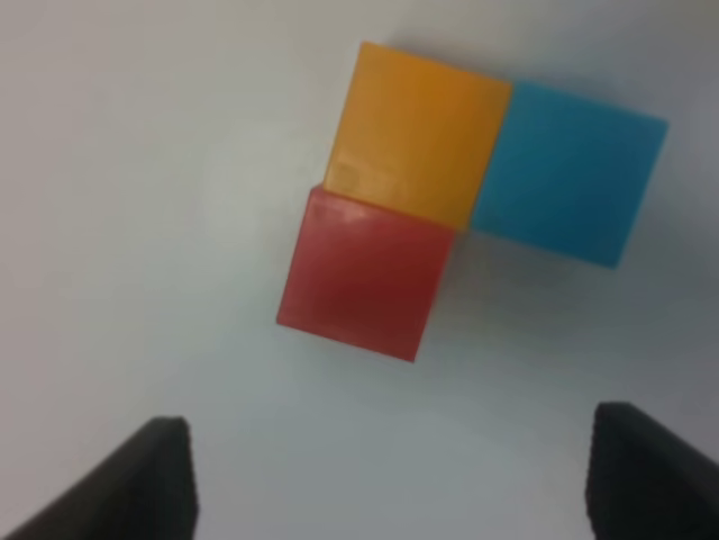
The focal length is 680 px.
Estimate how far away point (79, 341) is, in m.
0.239
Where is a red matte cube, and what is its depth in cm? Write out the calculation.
Position in the image: (365, 273)
Edges: (294, 253), (434, 298)
Size in pixels = √((434 − 294)² + (298 − 253)²) = 147 px
Actual size ≈ 4.0 cm
Distance = focal length × actual size ÷ size in pixels = 680 × 4.0 ÷ 147 = 18.5 cm
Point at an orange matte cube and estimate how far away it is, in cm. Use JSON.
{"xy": [421, 132], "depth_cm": 17.7}
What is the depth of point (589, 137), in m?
0.176
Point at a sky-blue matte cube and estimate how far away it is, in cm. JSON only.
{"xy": [567, 171], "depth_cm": 17.8}
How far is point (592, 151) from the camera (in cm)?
17.7
